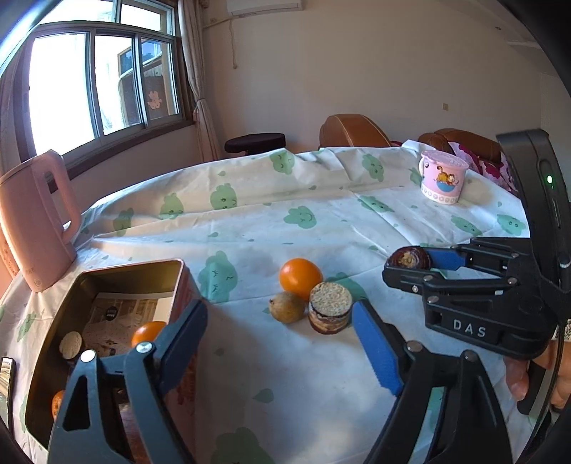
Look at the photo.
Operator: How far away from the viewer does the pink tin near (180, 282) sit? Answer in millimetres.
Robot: About 154 mm.
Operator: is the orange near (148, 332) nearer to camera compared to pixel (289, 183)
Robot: yes
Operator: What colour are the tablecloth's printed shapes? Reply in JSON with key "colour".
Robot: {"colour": "green"}
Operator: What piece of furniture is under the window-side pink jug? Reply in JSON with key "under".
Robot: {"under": "table"}
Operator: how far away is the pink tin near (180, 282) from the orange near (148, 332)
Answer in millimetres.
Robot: Straight line: 48 mm.
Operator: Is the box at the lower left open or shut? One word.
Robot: Open
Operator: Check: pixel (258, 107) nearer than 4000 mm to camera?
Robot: yes
